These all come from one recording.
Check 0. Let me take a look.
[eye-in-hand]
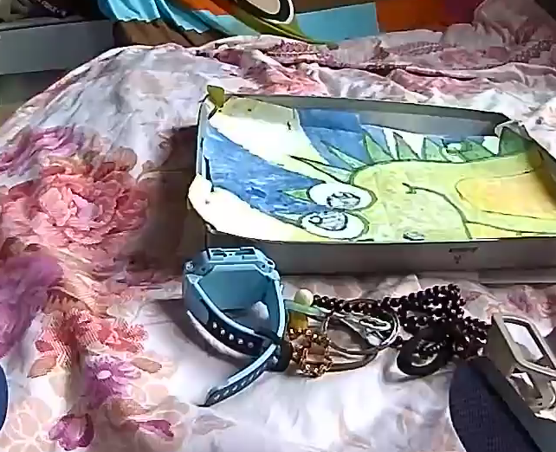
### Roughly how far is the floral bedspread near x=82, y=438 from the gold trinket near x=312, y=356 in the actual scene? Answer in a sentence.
Between the floral bedspread near x=82, y=438 and the gold trinket near x=312, y=356, the distance is 5.2 inches.

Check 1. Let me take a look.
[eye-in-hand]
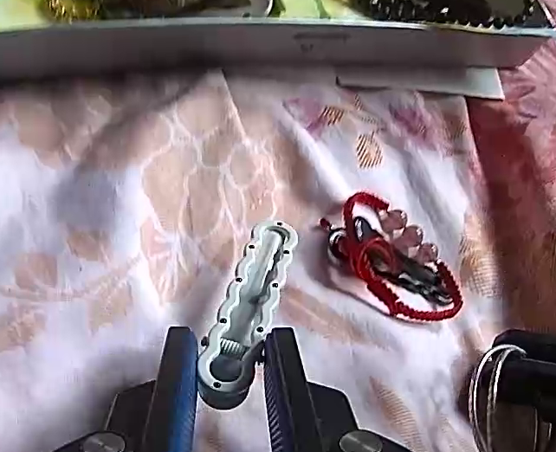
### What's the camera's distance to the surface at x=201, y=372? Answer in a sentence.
The z-distance from the camera to the surface at x=201, y=372 is 4.6 inches.

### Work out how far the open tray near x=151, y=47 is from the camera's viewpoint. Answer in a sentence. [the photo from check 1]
By my estimate, the open tray near x=151, y=47 is 6.4 inches from the camera.

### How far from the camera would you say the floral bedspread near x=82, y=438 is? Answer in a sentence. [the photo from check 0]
Looking through the camera, the floral bedspread near x=82, y=438 is about 8.9 inches away.

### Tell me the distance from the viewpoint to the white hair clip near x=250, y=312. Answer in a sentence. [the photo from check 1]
In camera coordinates, the white hair clip near x=250, y=312 has a depth of 5.2 inches.

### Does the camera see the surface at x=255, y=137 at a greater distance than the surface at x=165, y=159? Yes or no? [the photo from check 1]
yes

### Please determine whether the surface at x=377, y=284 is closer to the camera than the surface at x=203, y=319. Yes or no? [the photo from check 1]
no

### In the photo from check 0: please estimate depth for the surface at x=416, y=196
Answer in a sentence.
Relative to the camera, the surface at x=416, y=196 sits at a depth of 18.6 inches.

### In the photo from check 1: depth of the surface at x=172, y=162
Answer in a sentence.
The surface at x=172, y=162 lies at roughly 6.1 inches from the camera.

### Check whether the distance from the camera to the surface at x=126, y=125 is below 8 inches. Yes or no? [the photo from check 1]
yes

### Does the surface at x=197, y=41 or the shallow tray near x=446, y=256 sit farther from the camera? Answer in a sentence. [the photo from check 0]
Given the surface at x=197, y=41 and the shallow tray near x=446, y=256, the farther one from the lens is the surface at x=197, y=41.

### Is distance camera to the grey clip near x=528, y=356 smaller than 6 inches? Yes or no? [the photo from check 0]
no

